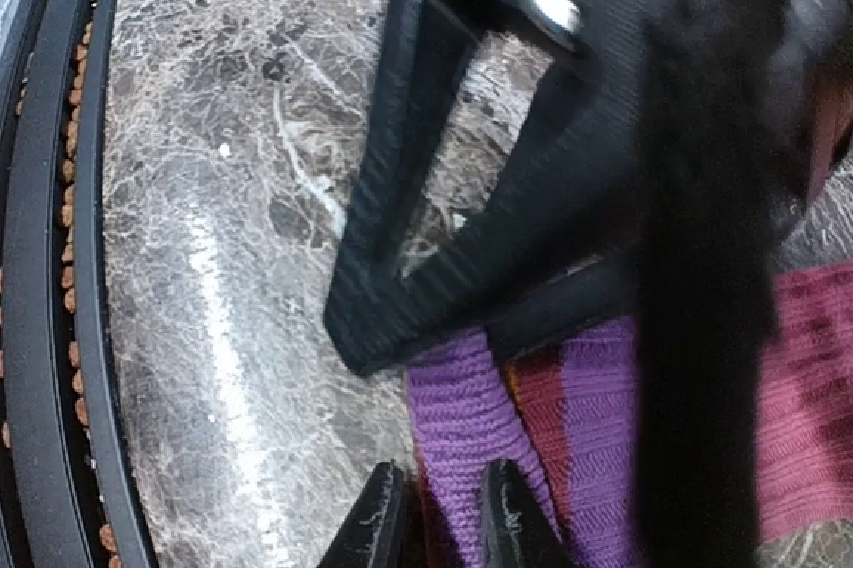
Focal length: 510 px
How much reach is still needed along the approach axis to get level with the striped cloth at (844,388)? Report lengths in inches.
About 0.6 in.
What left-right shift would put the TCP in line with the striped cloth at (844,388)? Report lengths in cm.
11.5 cm to the right, roughly.
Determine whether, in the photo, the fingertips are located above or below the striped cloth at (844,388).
The fingertips appear below the striped cloth at (844,388) in the photo.
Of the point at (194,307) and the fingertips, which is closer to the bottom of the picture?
The fingertips are nearer the bottom of the picture than the point at (194,307).
